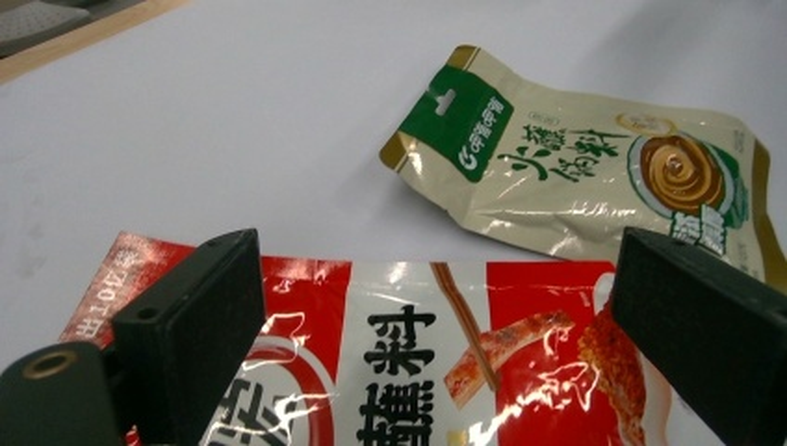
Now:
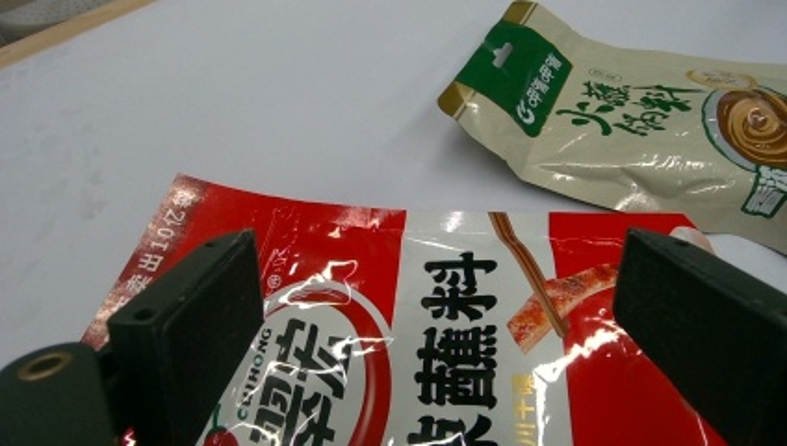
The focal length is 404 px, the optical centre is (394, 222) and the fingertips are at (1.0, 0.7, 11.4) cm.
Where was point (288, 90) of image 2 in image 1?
[238, 136]
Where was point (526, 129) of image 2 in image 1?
[468, 175]
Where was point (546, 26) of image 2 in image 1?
[488, 71]
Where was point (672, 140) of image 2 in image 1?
[601, 186]
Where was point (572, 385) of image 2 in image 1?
[502, 440]
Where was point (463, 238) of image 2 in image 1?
[405, 289]
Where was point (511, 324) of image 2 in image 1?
[447, 378]
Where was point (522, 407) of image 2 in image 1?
out of view
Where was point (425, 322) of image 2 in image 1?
[368, 377]
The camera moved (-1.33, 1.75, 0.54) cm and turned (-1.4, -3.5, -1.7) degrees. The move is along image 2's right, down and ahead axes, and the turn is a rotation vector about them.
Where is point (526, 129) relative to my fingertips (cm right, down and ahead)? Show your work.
Match in image 1: (468, 175)
Lens distortion: small
Without the rotation = (468, 175) rotated by (1.4, 3.5, 1.7) degrees = (496, 167)
Shift in y = 167 - 129 = 38 px
Pixels from centre = 167 - 222 = -55 px
Depth = (focal length × move down - pixels from centre × move ahead) / shift = (404 × 1.75 - (-55) × 0.54) / 38 = (707 - (-29.7)) / 38 = 736.7 / 38 = 19.4 cm
Right of the camera = (x - centre x) × depth / focal length = (526 - 394) × 19.4 / 404 = 6.3 cm
Down from the camera = (y - centre y) × depth / focal length = (129 - 222) × 19.4 / 404 = -4.5 cm
Offset = (right, down, depth) - fingertips = (6.3, -4.5, 19.4) - (1.0, 0.7, 11.4) = (5.3, -5.2, 8.0) cm
Would closing now pinch that exact spot? no
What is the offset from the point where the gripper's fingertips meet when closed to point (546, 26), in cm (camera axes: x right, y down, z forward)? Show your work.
Match in image 1: (488, 71)
Lens distortion: small
Without the rotation = (488, 71) rotated by (1.4, 3.5, 1.7) degrees = (520, 60)
Shift in y = 60 - 26 = 34 px
Pixels from centre = 60 - 222 = -162 px
Depth = (focal length × move down - pixels from centre × move ahead) / shift = (404 × 1.75 - (-162) × 0.54) / 34 = (707 - (-87.48)) / 34 = 794.48 / 34 = 23.4 cm
Right of the camera = (x - centre x) × depth / focal length = (546 - 394) × 23.4 / 404 = 8.8 cm
Down from the camera = (y - centre y) × depth / focal length = (26 - 222) × 23.4 / 404 = -11.4 cm
Offset = (right, down, depth) - fingertips = (8.8, -11.4, 23.4) - (1.0, 0.7, 11.4) = (7.8, -12.1, 12.0) cm
Would closing now pinch that exact spot? no
